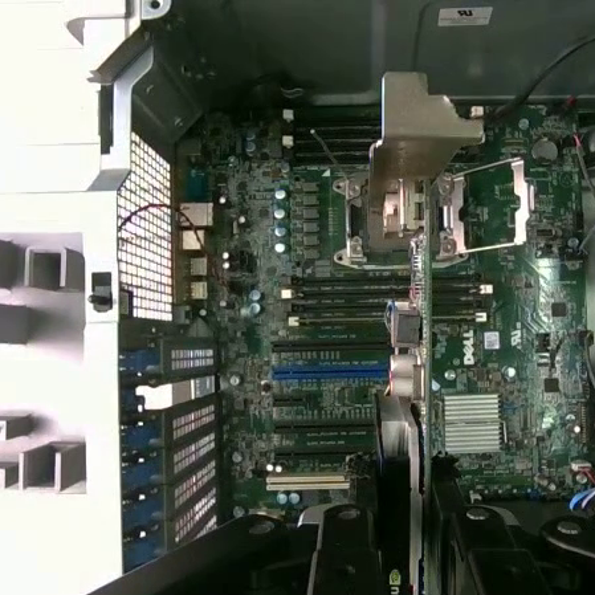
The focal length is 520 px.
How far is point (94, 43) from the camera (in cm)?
26.1
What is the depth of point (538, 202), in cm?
40.6
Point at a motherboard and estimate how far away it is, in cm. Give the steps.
Pixel: (301, 278)
Opposite edges: (205, 320), (583, 299)
Span in the image = √((583 - 205)² + (320 - 299)²) = 379 px
Actual span ≈ 29.3 cm
Distance = focal length × actual span / span in the image = 520 × 29.3 / 379 = 40.2 cm
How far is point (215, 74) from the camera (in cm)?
35.6
